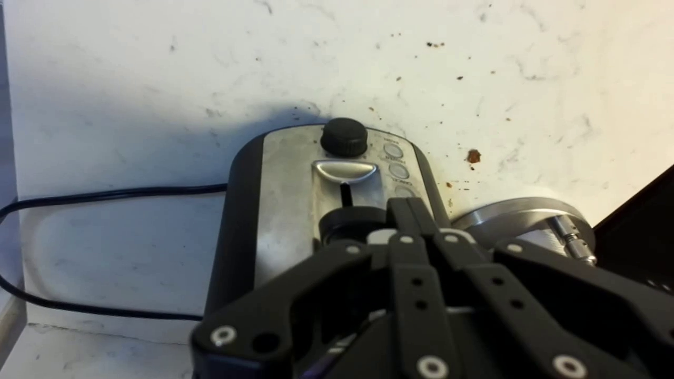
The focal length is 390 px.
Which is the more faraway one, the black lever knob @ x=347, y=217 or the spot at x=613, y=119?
spot at x=613, y=119

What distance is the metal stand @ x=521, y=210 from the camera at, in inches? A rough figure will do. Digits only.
13

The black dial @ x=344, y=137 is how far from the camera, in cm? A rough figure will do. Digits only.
22

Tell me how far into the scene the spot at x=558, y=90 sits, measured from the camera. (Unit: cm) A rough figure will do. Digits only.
27

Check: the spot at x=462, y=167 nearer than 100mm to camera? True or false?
False.

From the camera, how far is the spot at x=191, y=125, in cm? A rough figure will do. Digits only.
26

